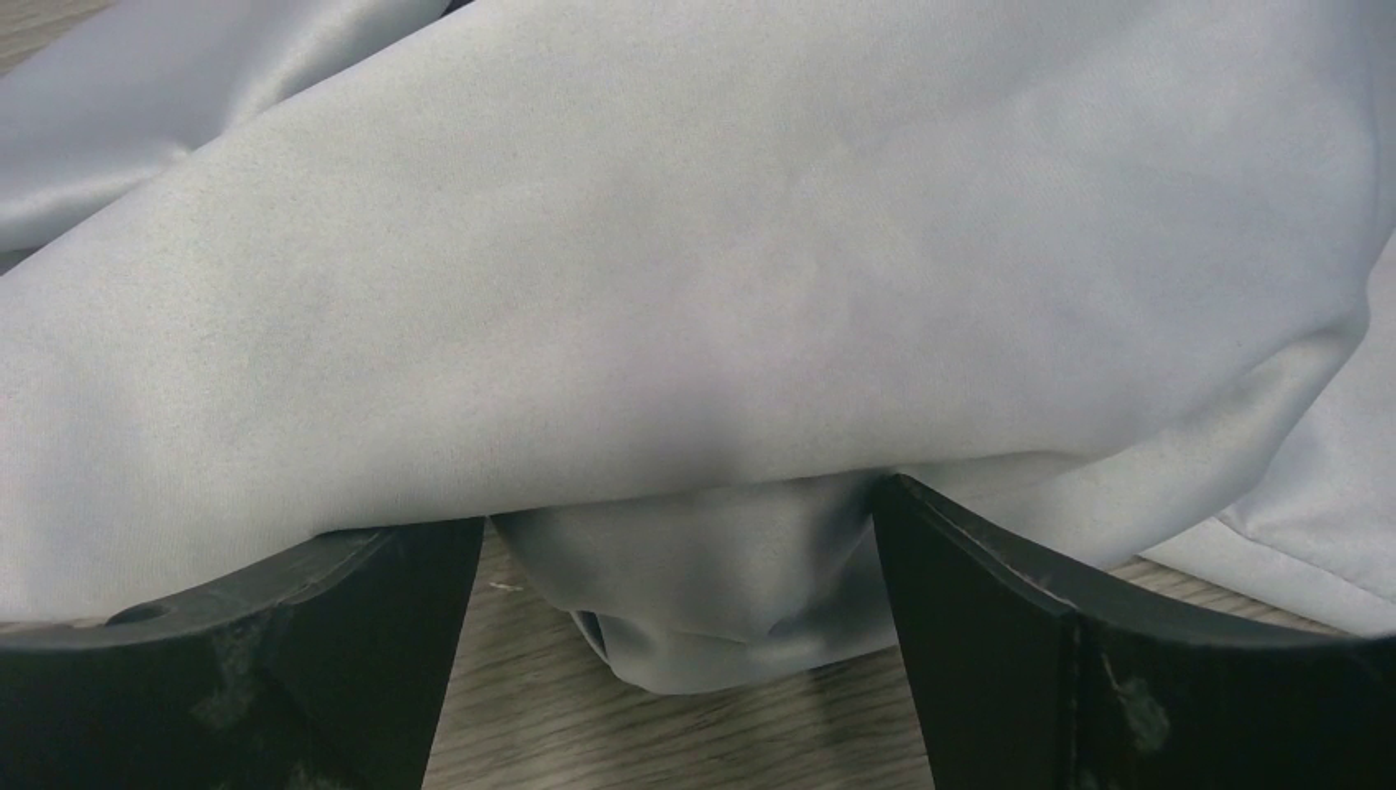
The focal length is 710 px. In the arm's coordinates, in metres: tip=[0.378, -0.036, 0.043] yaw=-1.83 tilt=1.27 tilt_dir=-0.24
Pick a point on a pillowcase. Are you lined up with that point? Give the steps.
Pillowcase: at (710, 280)
Going straight down, the gripper lands at: (675, 490)
Gap right in the image ≈ 0.011 m
Gap up in the image ≈ 0.018 m
Image right, in the arm's axes = (cos(yaw), sin(yaw)) = (cos(-1.83), sin(-1.83)) = (-0.256, -0.967)
Image up, in the arm's axes = (-sin(yaw), cos(yaw)) = (0.967, -0.256)
Move = gap right × image right + gap up × image up = 0.011 × (-0.256, -0.967) + 0.018 × (0.967, -0.256) = (0.015, -0.015) m
Goal = tip + move = (0.378, -0.036) + (0.015, -0.015) = (0.393, -0.051) m
Distance to move = √(0.015² + (-0.015)²) = 0.021 m
Lined up (within 0.02 m)? 0.021 ≥ 0.02, so no
